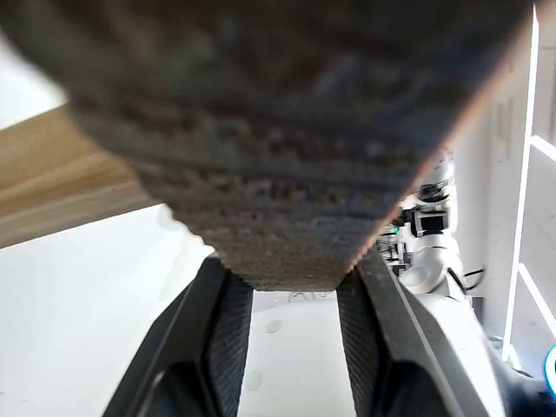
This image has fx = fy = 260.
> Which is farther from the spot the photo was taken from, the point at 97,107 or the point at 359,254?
The point at 359,254
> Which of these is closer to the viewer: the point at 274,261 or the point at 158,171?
The point at 158,171
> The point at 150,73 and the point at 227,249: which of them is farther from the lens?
The point at 227,249
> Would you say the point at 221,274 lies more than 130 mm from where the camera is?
No
